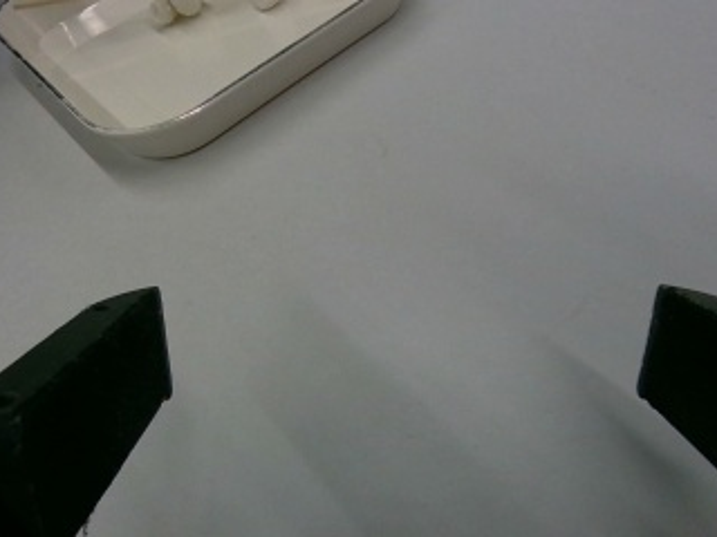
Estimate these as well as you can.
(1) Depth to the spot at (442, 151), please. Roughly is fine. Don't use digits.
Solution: Sixteen centimetres
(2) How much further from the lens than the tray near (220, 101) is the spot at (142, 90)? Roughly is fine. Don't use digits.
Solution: Three centimetres
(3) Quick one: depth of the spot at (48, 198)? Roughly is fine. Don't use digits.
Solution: Seventeen centimetres
